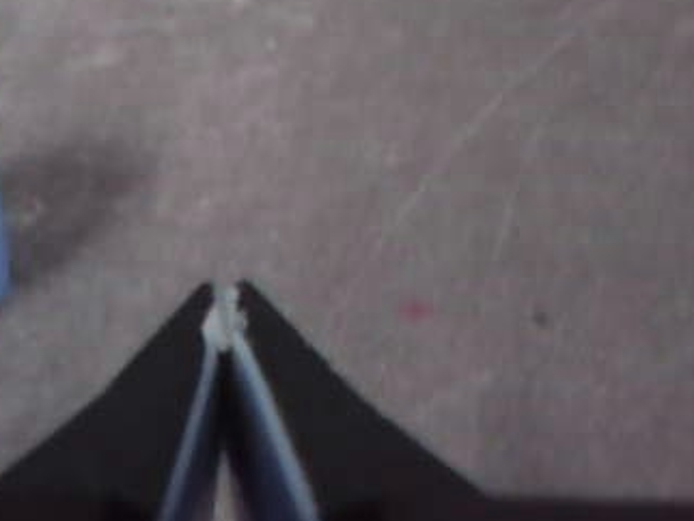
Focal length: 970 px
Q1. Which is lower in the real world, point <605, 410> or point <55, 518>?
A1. Point <605, 410>

